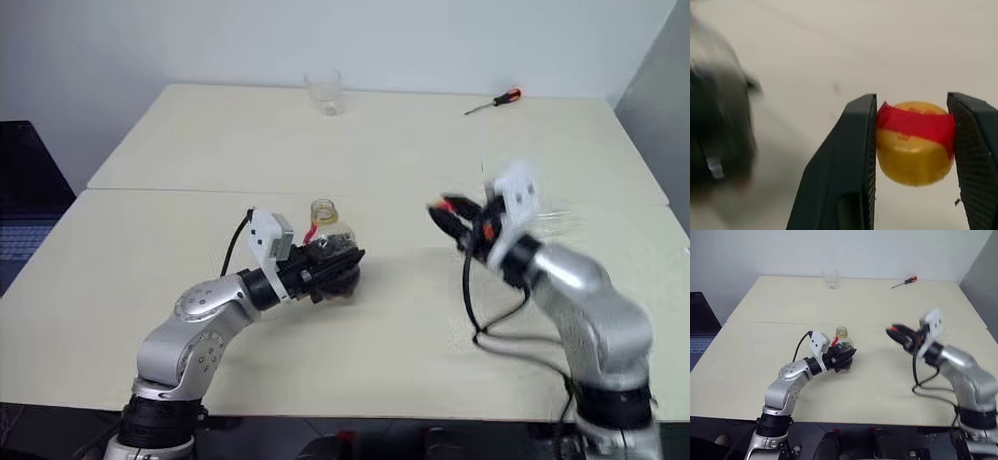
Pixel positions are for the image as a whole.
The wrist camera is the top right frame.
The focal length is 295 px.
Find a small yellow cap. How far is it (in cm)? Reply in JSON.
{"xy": [915, 145], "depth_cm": 8.0}
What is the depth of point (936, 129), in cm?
8.5
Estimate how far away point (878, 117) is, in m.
0.092
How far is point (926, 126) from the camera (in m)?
0.086
